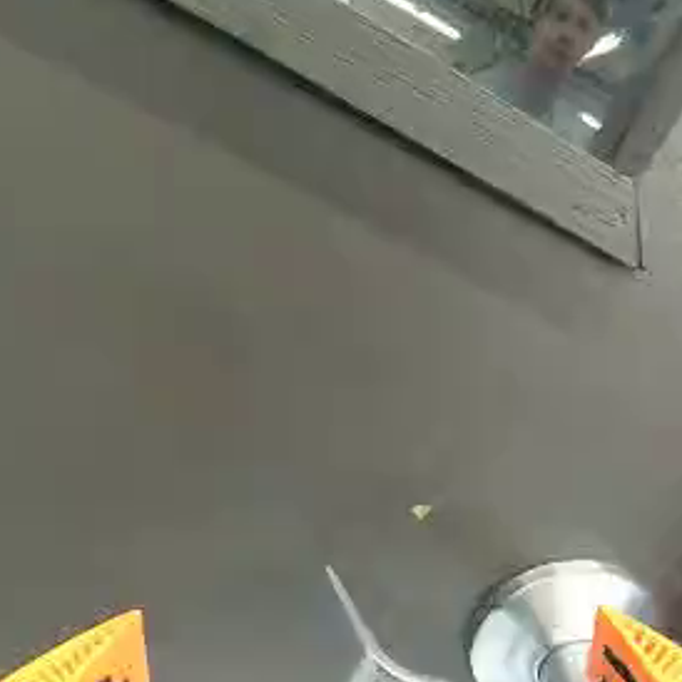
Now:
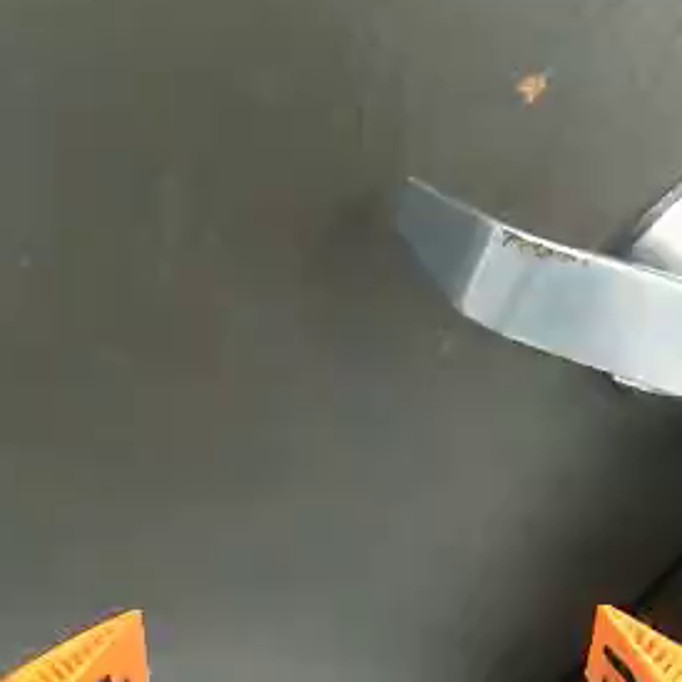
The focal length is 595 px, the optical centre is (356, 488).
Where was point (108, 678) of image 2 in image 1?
on the gripper
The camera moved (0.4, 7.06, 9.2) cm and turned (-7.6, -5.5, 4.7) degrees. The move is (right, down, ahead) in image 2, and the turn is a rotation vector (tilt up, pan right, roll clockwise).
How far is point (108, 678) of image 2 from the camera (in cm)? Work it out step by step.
Match in image 1: it moves with the camera, so can't triangulate
Depth ≈ 16.3 cm
